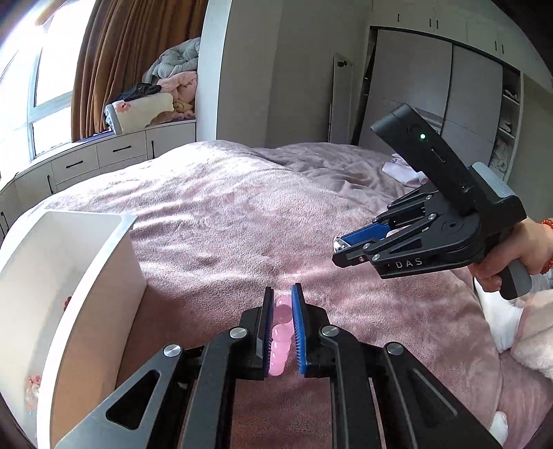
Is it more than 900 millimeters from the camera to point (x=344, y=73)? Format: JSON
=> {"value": true}
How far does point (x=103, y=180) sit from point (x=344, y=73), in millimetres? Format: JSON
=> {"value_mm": 2200}
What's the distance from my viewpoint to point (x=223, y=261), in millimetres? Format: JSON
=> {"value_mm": 276}
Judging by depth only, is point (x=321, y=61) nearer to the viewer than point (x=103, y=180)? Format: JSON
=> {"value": false}
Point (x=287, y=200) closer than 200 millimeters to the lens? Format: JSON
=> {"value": false}
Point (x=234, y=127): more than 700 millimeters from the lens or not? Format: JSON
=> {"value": true}
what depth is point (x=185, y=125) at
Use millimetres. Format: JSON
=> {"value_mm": 1231}
